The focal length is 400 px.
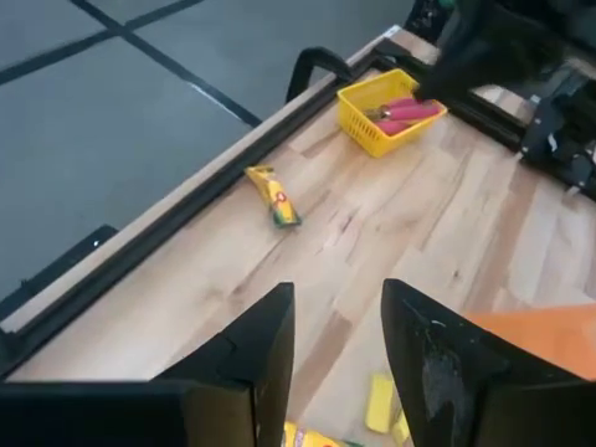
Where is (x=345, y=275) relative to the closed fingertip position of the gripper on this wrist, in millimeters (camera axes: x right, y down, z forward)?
(45, 42, 373)

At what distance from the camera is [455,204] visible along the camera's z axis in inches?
23.39

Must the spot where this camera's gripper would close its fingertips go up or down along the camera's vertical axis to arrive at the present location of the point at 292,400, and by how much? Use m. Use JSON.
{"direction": "down", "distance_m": 0.151}

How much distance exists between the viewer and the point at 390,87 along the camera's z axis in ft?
2.153

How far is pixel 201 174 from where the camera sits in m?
0.509

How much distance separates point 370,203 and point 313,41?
7.118 feet

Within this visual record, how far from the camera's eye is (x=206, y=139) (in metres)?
1.771

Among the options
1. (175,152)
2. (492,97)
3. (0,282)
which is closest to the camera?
(492,97)

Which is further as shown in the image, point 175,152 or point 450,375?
point 175,152

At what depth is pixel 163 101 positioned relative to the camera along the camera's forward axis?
1.846 metres

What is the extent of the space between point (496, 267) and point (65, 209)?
4.583 ft

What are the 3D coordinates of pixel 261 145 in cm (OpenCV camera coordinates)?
(-5.0, -10.7, 55.7)

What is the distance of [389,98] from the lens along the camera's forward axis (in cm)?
65.7

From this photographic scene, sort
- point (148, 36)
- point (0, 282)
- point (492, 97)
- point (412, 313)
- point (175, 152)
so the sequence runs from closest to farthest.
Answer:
point (412, 313) → point (492, 97) → point (0, 282) → point (175, 152) → point (148, 36)

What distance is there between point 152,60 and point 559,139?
6.204 ft

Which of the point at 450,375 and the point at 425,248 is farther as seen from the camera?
the point at 425,248

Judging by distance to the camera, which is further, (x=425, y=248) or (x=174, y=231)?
(x=425, y=248)

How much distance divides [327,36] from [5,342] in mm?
2554

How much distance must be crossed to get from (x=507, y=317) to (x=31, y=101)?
191.1 cm

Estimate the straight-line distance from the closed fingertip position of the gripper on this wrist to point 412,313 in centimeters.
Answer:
2.9

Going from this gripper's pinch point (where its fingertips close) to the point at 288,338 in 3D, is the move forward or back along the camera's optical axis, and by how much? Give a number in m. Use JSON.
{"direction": "back", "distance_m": 0.021}

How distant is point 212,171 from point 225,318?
0.191 metres

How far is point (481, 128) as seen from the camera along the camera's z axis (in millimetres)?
716

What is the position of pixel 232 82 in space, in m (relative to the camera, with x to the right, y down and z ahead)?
(-0.328, -0.711, 2.040)

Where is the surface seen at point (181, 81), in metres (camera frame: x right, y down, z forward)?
(-0.561, -0.688, 1.958)

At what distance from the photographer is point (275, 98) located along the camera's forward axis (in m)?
2.043

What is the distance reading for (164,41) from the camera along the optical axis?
210.8 centimetres
